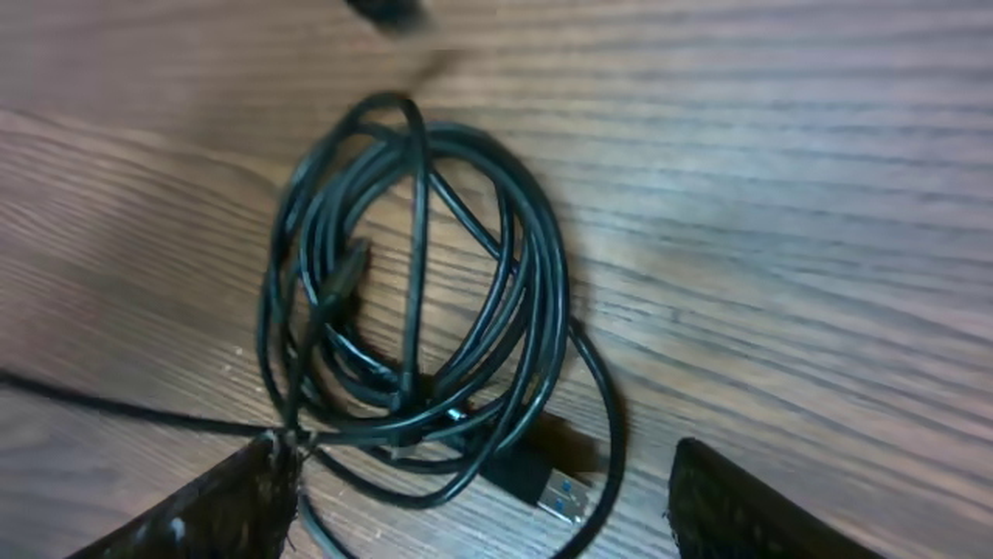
**Question:** Report the distance the silver-ended plug near (x=557, y=496) lies ahead of the fingertips along the gripper's heading. In cm, please.
**Answer:** 4.9 cm

**Question:** The silver-ended plug near (x=557, y=496), left or right of the fingertips, and how much, in cm?
**Answer:** Right: 2.2 cm

**Question:** How should the TCP move vertically in its camera image, up or down, to point straight at the silver-ended plug near (x=557, y=496)?
**Answer:** Down

